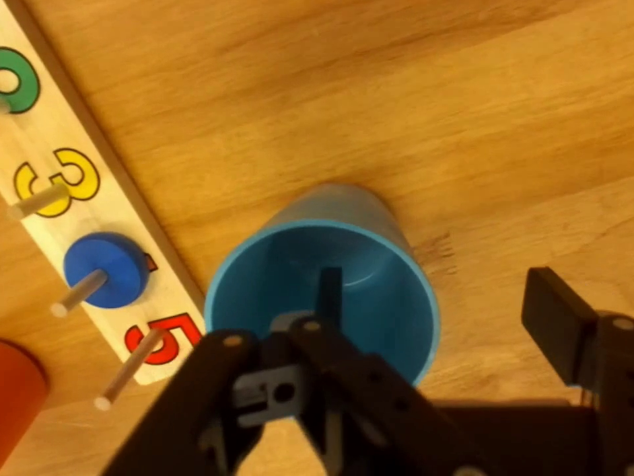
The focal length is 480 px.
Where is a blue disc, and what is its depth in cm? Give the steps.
Position in the image: (107, 252)
Endpoints: (78, 240), (136, 298)
Apparent size = sqrt((136 - 78)^2 + (298 - 240)^2) = 82 px
True size ≈ 3.7 cm
Distance = focal length * true size / apparent size = 480 * 3.7 / 82 = 21.7 cm
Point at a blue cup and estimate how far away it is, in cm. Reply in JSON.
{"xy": [263, 286], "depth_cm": 20.6}
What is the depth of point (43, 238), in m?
0.23
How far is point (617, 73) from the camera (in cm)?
20.0
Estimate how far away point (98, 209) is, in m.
0.23
